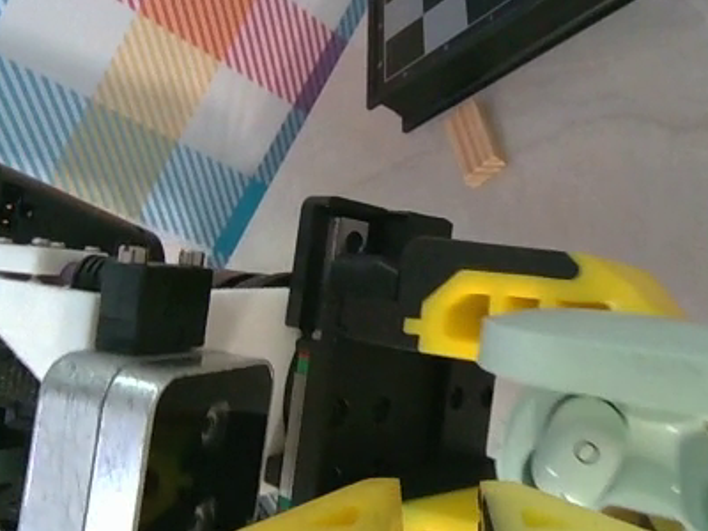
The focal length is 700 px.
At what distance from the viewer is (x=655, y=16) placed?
405 millimetres

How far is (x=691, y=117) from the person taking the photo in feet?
1.20

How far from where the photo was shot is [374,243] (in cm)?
18.5

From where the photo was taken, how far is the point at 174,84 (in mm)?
668

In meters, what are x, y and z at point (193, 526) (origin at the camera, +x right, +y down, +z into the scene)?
(-0.027, 0.045, 0.123)

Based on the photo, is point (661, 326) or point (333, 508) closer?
point (333, 508)

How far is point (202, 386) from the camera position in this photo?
123 millimetres

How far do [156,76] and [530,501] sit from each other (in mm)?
643

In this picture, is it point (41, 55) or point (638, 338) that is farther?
point (41, 55)

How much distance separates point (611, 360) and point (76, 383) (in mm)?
85

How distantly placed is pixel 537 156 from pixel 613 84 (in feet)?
0.21

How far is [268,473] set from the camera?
0.592ft

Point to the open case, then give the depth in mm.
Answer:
(668, 438), 123 mm

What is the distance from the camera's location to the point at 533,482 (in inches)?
5.34

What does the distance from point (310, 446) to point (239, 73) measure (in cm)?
58.2

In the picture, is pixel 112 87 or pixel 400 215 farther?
pixel 112 87

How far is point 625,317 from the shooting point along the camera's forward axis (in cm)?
11.6

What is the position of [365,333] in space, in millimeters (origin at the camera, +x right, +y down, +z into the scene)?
(3, 16, 161)
